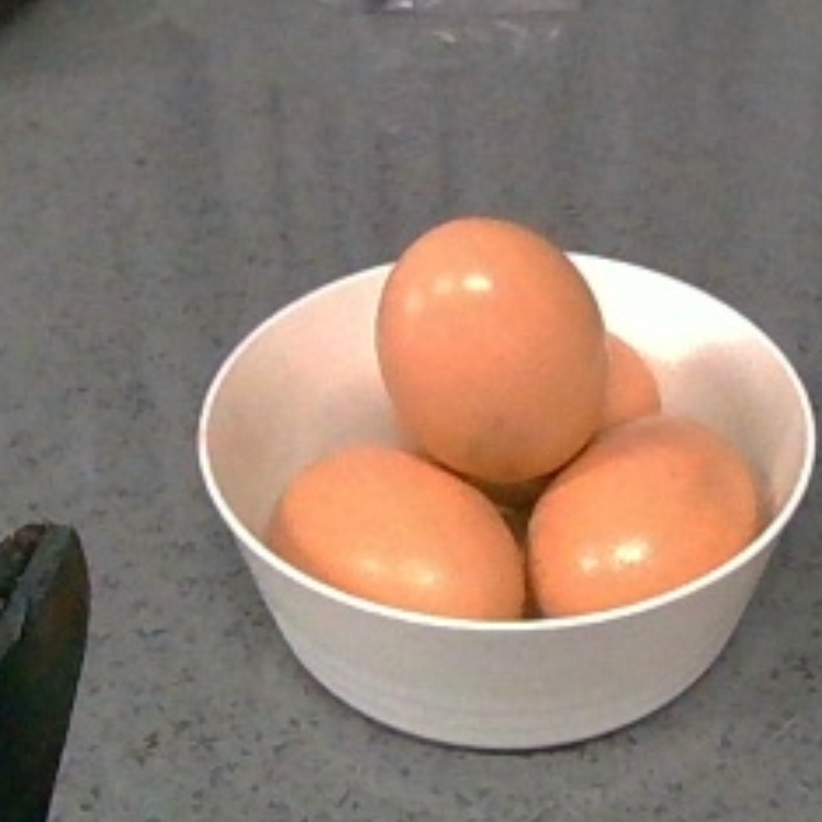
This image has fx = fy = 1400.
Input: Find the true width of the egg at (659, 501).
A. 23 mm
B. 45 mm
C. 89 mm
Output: B.
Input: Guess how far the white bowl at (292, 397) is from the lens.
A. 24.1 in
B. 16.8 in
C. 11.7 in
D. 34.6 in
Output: C.
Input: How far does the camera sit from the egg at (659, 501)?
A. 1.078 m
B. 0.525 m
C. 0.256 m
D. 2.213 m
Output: C.
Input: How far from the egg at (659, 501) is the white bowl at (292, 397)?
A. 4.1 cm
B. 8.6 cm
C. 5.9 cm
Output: B.
